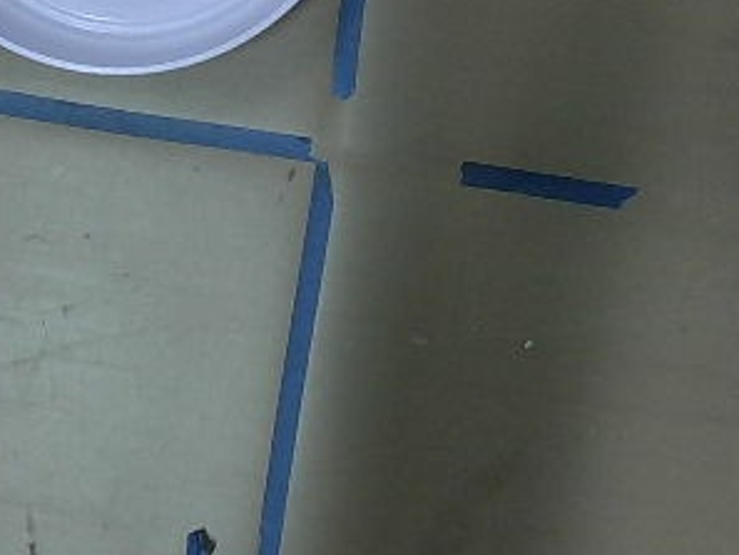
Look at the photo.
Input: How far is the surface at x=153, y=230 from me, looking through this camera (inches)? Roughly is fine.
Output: 19
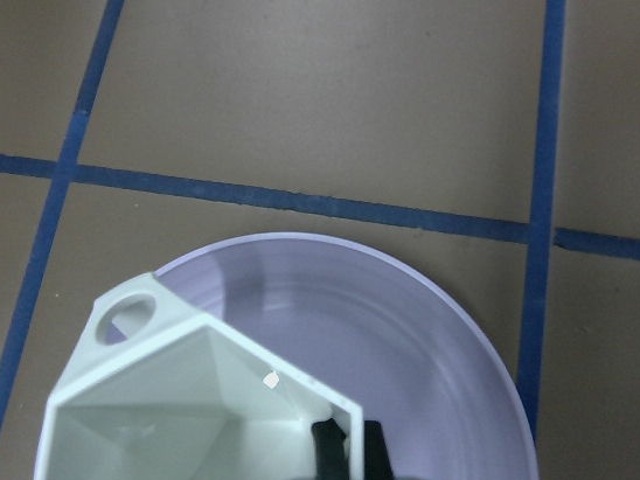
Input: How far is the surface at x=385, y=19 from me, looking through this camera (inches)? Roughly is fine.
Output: 11
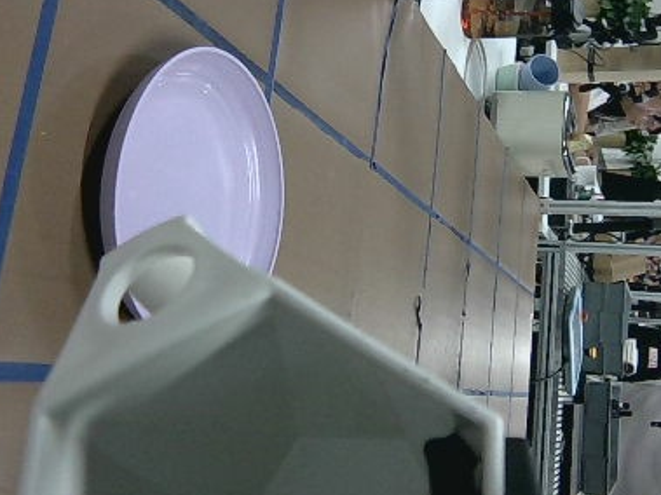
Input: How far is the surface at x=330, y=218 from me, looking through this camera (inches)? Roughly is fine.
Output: 31
